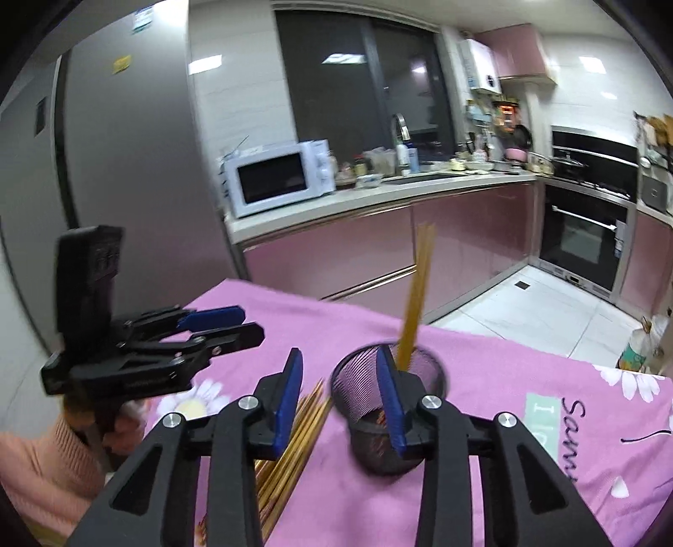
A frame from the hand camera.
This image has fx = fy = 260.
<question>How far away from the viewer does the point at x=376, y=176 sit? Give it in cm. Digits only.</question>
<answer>111.1</answer>
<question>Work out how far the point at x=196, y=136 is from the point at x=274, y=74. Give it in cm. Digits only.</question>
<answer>88.6</answer>
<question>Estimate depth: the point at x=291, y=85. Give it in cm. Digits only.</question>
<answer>112.3</answer>
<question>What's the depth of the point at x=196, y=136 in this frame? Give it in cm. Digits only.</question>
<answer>54.6</answer>
